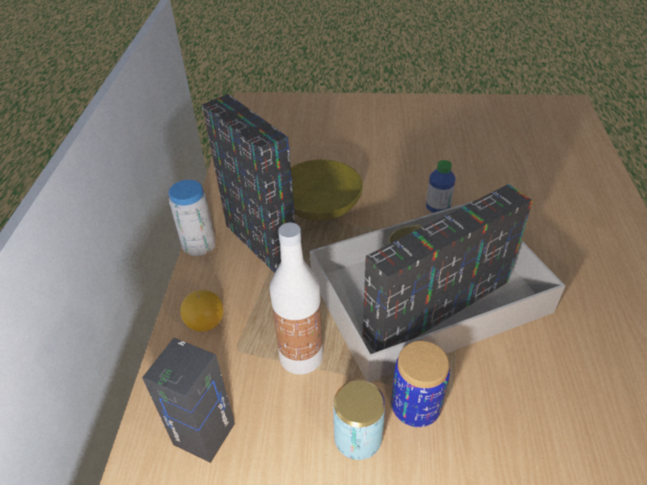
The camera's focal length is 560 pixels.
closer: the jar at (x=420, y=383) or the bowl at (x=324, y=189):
the jar
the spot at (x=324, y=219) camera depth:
118.6 centimetres
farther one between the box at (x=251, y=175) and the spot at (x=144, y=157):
the spot at (x=144, y=157)
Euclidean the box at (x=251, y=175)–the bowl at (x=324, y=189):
33.8 centimetres
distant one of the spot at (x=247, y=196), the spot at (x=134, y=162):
the spot at (x=134, y=162)
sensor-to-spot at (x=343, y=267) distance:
112.4 centimetres
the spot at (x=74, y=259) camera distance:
101.8 centimetres
